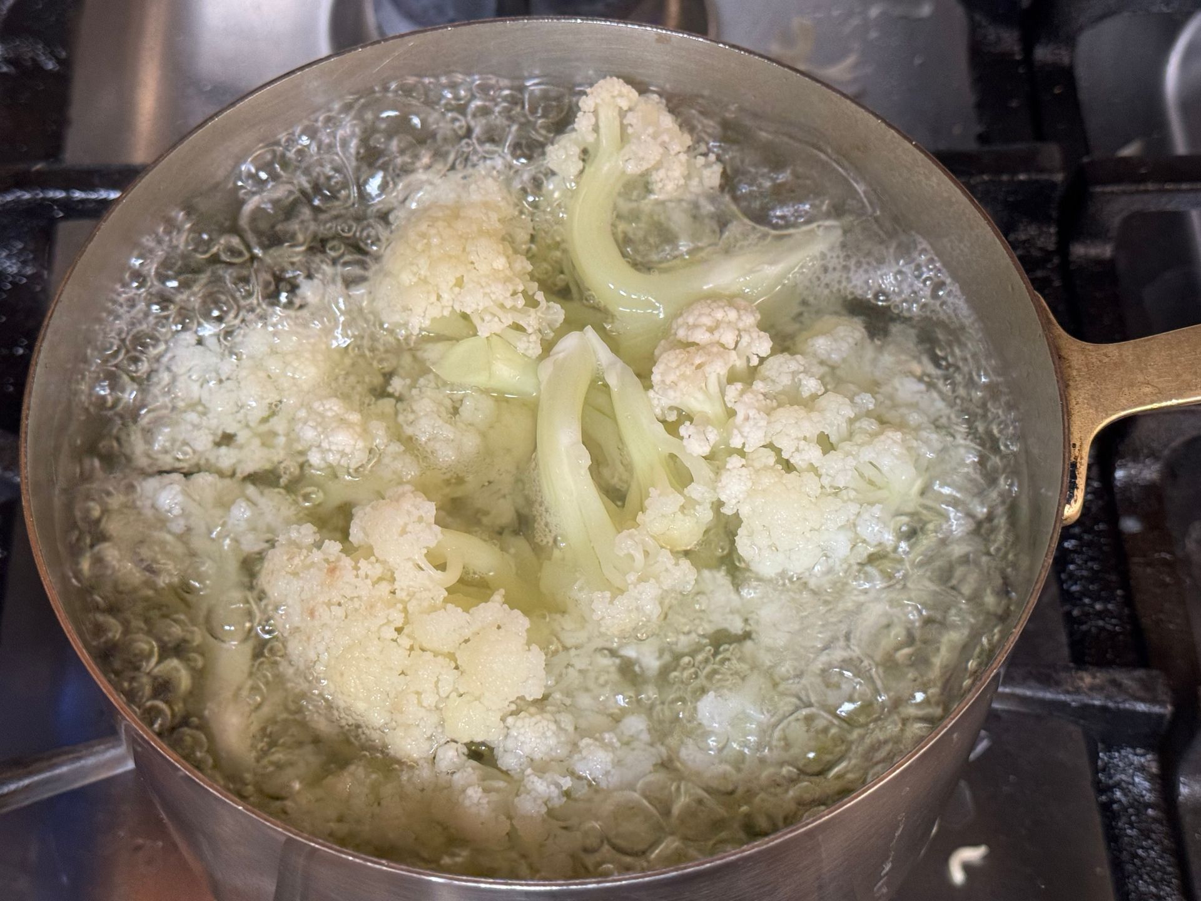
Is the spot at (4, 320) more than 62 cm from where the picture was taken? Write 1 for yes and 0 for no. 0
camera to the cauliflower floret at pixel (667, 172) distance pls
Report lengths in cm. It's about 28.0 cm away.
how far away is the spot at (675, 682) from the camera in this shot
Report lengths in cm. That's 25.5 cm.
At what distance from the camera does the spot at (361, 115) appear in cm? 28.8 cm.
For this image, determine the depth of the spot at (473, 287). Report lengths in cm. About 26.1 cm.
